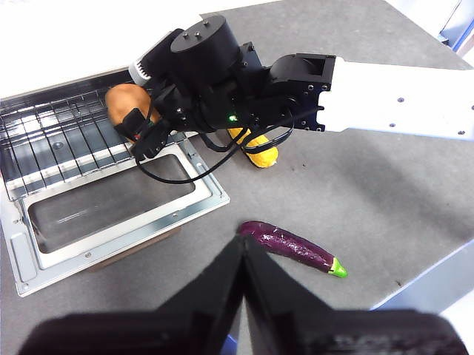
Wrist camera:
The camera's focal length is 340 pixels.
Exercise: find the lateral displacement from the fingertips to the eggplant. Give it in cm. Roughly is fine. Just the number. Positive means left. -7
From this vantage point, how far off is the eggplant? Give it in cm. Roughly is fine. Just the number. 49
